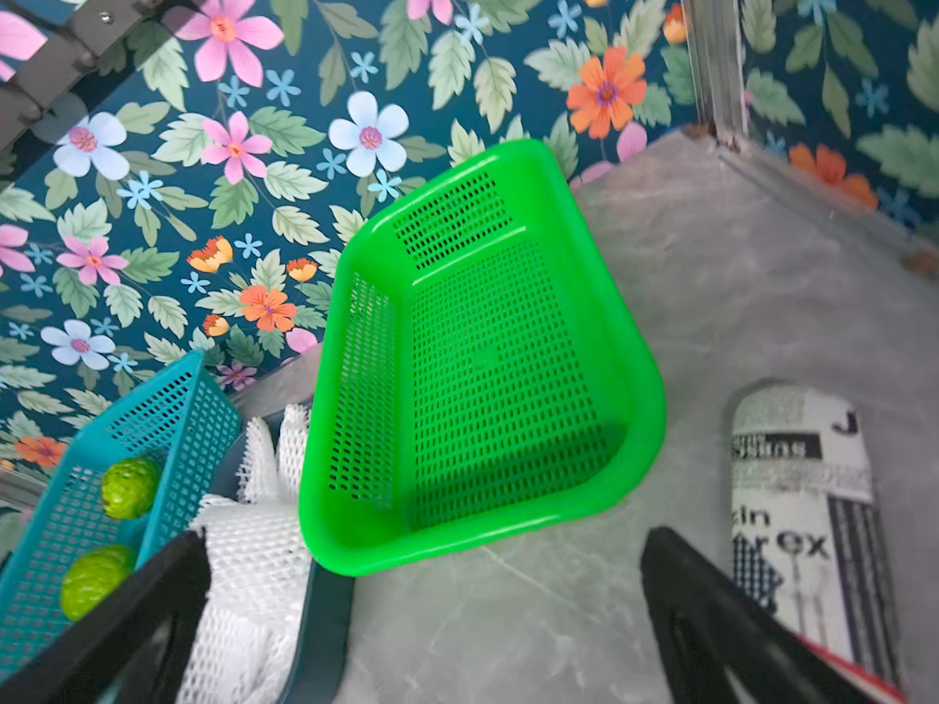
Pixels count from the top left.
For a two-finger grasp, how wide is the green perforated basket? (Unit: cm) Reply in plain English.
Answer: 26.0 cm
